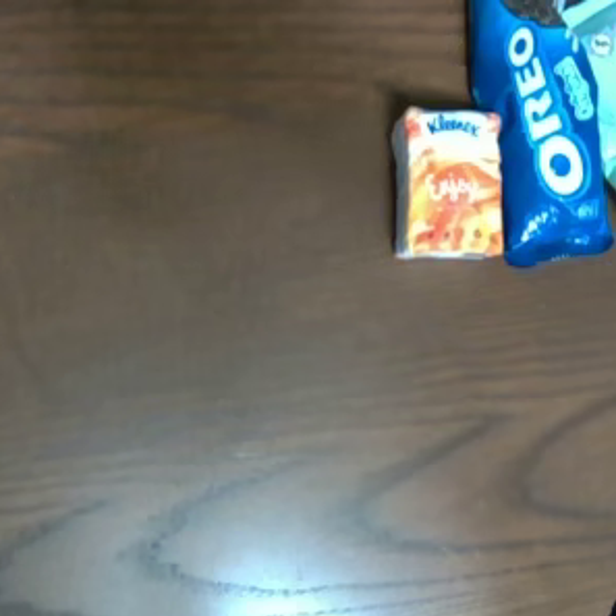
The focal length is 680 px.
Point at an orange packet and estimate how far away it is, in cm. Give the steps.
Position in the image: (449, 152)
Edges: (446, 113), (446, 256)
Span in the image = 256 - 113 = 143 px
Actual span ≈ 7.0 cm
Distance = focal length × actual span / span in the image = 680 × 7.0 / 143 = 33.3 cm
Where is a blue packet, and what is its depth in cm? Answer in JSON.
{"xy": [532, 73], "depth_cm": 33.9}
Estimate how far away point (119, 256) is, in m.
0.347
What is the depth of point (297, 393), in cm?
36.3
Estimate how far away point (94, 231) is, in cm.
34.5
